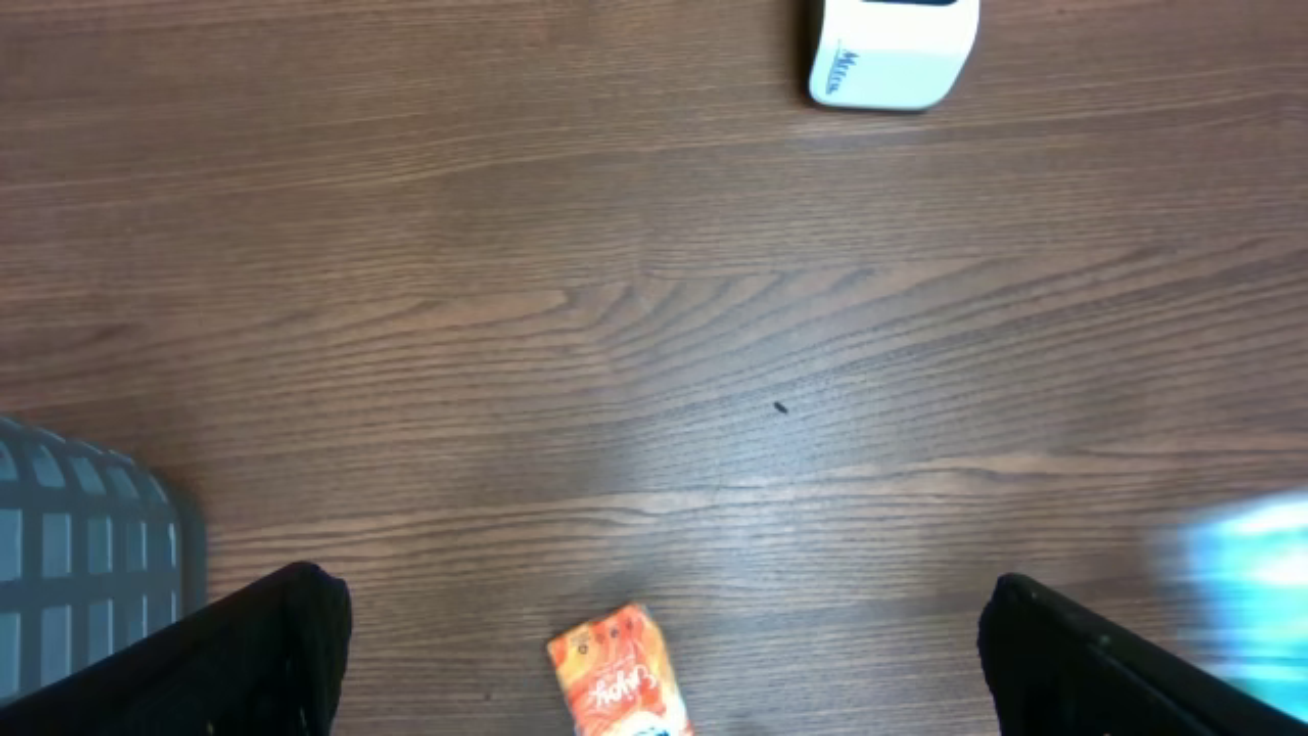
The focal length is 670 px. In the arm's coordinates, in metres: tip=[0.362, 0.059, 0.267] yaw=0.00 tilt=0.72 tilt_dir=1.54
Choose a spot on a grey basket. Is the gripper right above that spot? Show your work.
Grey basket: pixel (103, 532)
Going straight down, the gripper lands at: (639, 563)
Offset right in the image ≈ -0.214 m
Offset up in the image ≈ 0.010 m
Image right, in the arm's axes = (cos(yaw), sin(yaw)) = (cos(0.00), sin(0.00)) = (1.000, 0.000)
Image up, in the arm's axes = (-sin(yaw), cos(yaw)) = (0.000, 1.000)
Move = offset right × image right + offset up × image up = -0.214 × (1.000, 0.000) + 0.010 × (0.000, 1.000) = (-0.214, 0.010) m
Target = tip + move = (0.362, 0.059) + (-0.214, 0.010) = (0.148, 0.069) m
Length of the move = √((-0.214)² + 0.010²) = 0.214 m
Lined up (within 0.02 m)? 0.214 ≥ 0.02, so no
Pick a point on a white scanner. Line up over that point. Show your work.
White scanner: pixel (892, 43)
Going straight down, the gripper lands at: (639, 563)
Offset right in the image ≈ 0.139 m
Offset up in the image ≈ 0.290 m
Image right, in the arm's axes = (cos(yaw), sin(yaw)) = (cos(0.00), sin(0.00)) = (1.000, 0.000)
Image up, in the arm's axes = (-sin(yaw), cos(yaw)) = (0.000, 1.000)
Move = offset right × image right + offset up × image up = 0.139 × (1.000, 0.000) + 0.290 × (0.000, 1.000) = (0.139, 0.290) m
Target = tip + move = (0.362, 0.059) + (0.139, 0.290) = (0.501, 0.349) m
Length of the move = √(0.139² + 0.290²) = 0.322 m
Already lined up (within 0.02 m)? 0.322 ≥ 0.02, so no
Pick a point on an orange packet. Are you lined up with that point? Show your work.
Orange packet: pixel (610, 655)
Going straight down, the gripper lands at: (639, 563)
Offset right in the image ≈ -0.014 m
Offset up in the image ≈ -0.043 m
Image right, in the arm's axes = (cos(yaw), sin(yaw)) = (cos(0.00), sin(0.00)) = (1.000, 0.000)
Image up, in the arm's axes = (-sin(yaw), cos(yaw)) = (0.000, 1.000)
Move = offset right × image right + offset up × image up = -0.014 × (1.000, 0.000) + (-0.043) × (0.000, 1.000) = (-0.014, -0.043) m
Target = tip + move = (0.362, 0.059) + (-0.014, -0.043) = (0.348, 0.016) m
Length of the move = √((-0.014)² + (-0.043)²) = 0.045 m
Lined up (within 0.02 m)? 0.045 ≥ 0.02, so no
